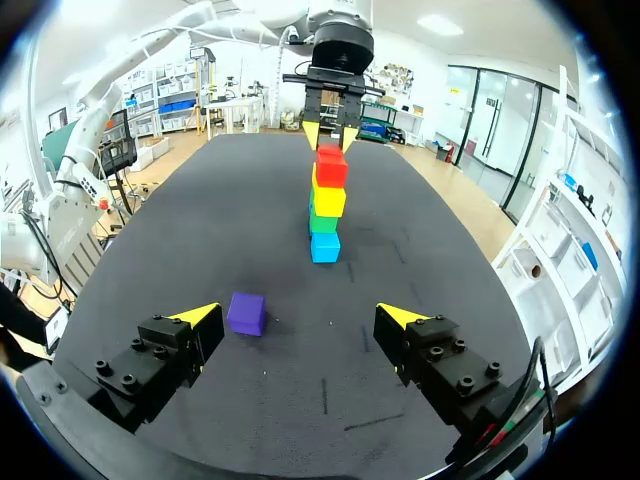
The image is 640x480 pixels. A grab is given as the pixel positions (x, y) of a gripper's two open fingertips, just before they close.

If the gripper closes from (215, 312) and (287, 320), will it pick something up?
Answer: Yes

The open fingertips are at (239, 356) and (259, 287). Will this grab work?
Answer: Yes

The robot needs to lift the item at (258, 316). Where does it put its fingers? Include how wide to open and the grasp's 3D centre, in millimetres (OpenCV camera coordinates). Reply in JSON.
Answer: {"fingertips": [[225, 316], [276, 323]], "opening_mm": 53, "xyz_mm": [-55, 87, 191]}

